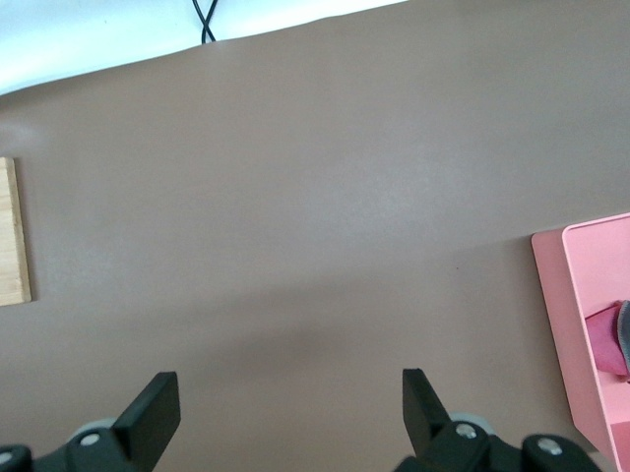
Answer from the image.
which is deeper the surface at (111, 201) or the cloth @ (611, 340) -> The surface at (111, 201)
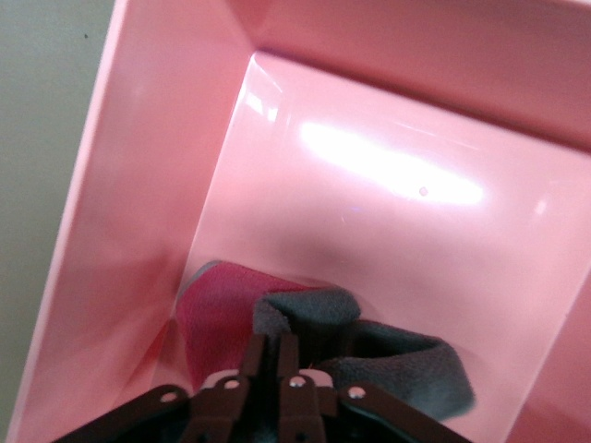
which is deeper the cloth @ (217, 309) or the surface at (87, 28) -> The surface at (87, 28)
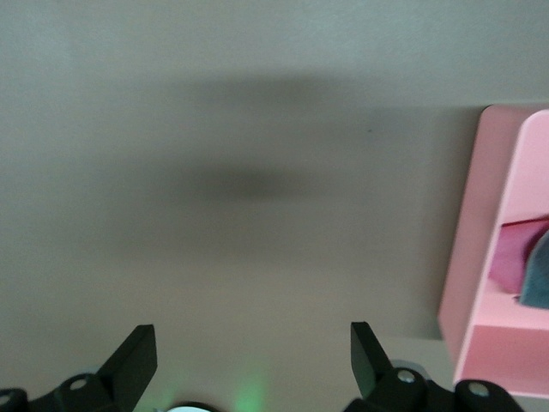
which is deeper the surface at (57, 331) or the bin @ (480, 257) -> The surface at (57, 331)
